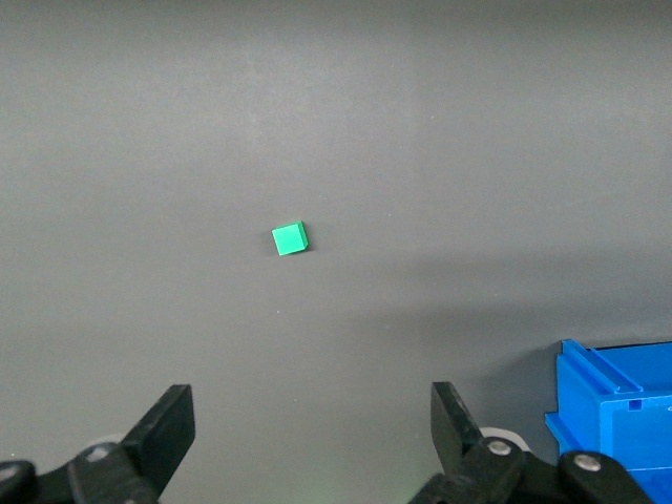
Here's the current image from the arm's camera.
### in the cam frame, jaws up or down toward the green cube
up

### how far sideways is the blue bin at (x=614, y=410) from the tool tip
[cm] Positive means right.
31.4

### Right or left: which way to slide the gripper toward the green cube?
left

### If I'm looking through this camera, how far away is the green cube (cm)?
53.3

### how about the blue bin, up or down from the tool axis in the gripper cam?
down

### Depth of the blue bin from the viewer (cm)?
44.5

